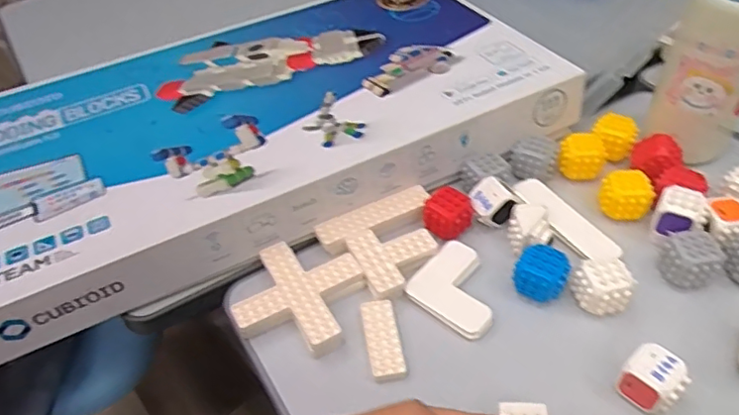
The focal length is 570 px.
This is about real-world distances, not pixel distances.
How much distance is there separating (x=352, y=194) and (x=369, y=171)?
0.02 meters

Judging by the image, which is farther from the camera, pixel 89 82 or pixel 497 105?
pixel 89 82

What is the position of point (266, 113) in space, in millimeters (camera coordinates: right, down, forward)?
(-94, -85, 523)

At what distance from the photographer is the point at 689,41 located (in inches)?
18.56

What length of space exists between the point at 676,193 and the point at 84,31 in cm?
83.0

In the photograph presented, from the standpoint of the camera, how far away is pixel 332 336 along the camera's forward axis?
0.40 meters

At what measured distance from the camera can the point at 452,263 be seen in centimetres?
44.7

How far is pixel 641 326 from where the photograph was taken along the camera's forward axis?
415 mm

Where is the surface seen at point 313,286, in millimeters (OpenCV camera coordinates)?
(-43, 61, 430)

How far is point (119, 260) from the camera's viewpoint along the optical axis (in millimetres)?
402

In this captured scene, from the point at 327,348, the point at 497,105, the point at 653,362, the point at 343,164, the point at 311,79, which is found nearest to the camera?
the point at 653,362

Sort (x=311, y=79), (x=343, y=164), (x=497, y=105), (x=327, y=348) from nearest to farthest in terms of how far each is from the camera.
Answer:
1. (x=327, y=348)
2. (x=343, y=164)
3. (x=497, y=105)
4. (x=311, y=79)

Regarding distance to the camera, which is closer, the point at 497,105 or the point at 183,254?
the point at 183,254

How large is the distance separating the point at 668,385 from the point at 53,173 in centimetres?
48.3

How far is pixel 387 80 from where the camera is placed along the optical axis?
0.55 metres

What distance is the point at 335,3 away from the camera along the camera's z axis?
0.69 m

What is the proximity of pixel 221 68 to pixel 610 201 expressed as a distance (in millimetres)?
395

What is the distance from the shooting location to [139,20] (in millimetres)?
947

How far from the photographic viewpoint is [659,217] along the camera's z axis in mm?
450

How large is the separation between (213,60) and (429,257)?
324mm

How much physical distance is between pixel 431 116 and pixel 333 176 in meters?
0.11

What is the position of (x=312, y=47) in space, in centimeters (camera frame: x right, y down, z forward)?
(-6.1, -16.8, 61.1)
